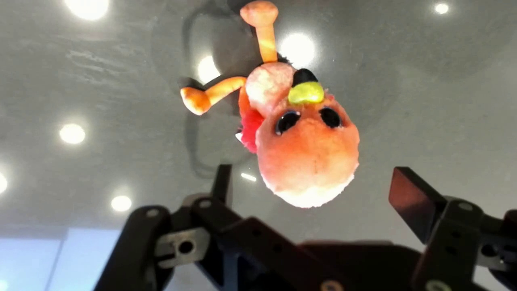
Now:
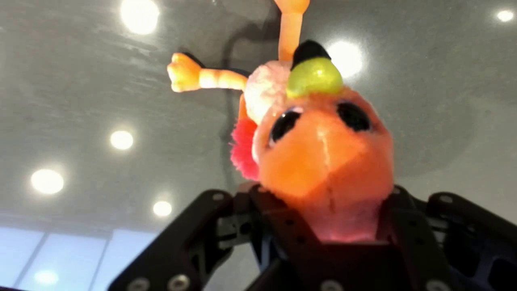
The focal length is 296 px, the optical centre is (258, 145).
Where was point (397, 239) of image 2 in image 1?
on the gripper
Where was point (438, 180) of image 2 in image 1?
[374, 171]
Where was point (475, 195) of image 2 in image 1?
hidden
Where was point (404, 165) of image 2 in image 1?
hidden
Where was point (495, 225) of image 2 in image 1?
on the gripper
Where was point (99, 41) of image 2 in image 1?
[69, 64]
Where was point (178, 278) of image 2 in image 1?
on the gripper
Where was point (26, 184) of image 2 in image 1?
out of view
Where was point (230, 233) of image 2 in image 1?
on the gripper
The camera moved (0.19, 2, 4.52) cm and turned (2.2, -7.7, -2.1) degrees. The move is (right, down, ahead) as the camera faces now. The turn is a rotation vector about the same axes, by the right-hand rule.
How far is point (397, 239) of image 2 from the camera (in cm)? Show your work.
Same point in image 1: it moves with the camera, so can't triangulate
Estimated depth: about 9.2 cm
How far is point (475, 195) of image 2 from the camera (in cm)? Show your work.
Same point in image 1: hidden, so can't triangulate
Estimated depth: about 42.4 cm
